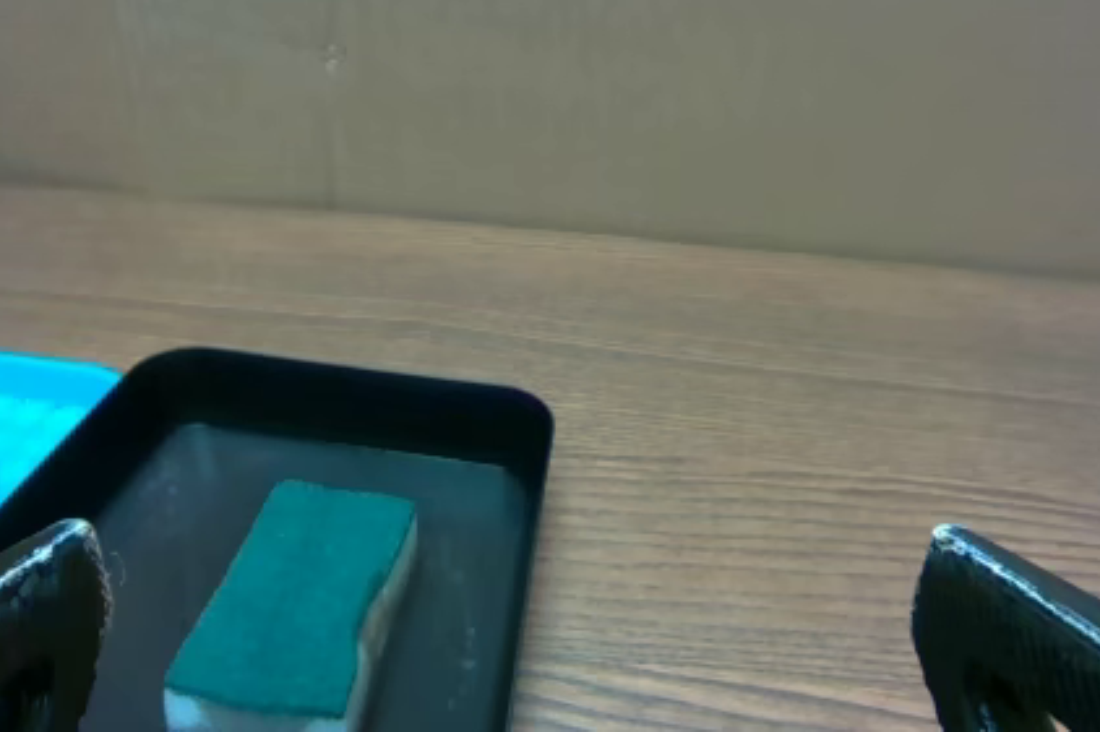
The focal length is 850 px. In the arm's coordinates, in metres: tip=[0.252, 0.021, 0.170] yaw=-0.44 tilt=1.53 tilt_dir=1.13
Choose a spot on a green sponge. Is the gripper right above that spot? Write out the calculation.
Green sponge: at (272, 668)
Spot straight below the gripper: below the picture
Error right in the picture ≈ -0.062 m
Error up in the picture ≈ 0.101 m
Picture right, in the arm's axes = (cos(yaw), sin(yaw)) = (cos(-0.44), sin(-0.44)) = (0.905, -0.426)
Picture up, in the arm's axes = (-sin(yaw), cos(yaw)) = (0.426, 0.905)
Move = error right × picture right + error up × picture up = -0.062 × (0.905, -0.426) + 0.101 × (0.426, 0.905) = (-0.013, 0.118) m
Target = tip + move = (0.252, 0.021) + (-0.013, 0.118) = (0.239, 0.139) m
Length of the move = √((-0.013)² + 0.118²) = 0.119 m
Lined up (within 0.02 m)? 0.119 ≥ 0.02, so no
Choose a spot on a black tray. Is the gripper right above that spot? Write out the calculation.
Black tray: at (220, 423)
Spot straight below the gripper: below the picture
Error right in the picture ≈ -0.126 m
Error up in the picture ≈ 0.248 m
Picture right, in the arm's axes = (cos(yaw), sin(yaw)) = (cos(-0.44), sin(-0.44)) = (0.905, -0.426)
Picture up, in the arm's axes = (-sin(yaw), cos(yaw)) = (0.426, 0.905)
Move = error right × picture right + error up × picture up = -0.126 × (0.905, -0.426) + 0.248 × (0.426, 0.905) = (-0.008, 0.278) m
Target = tip + move = (0.252, 0.021) + (-0.008, 0.278) = (0.244, 0.299) m
Length of the move = √((-0.008)² + 0.278²) = 0.278 m
Lined up (within 0.02 m)? 0.278 ≥ 0.02, so no
